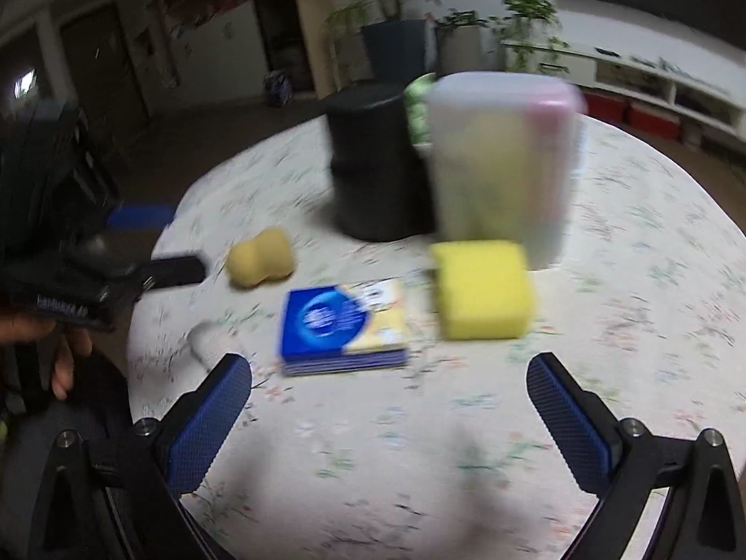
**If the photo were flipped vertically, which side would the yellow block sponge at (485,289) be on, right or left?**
right

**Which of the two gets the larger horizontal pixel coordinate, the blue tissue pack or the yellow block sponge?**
the yellow block sponge

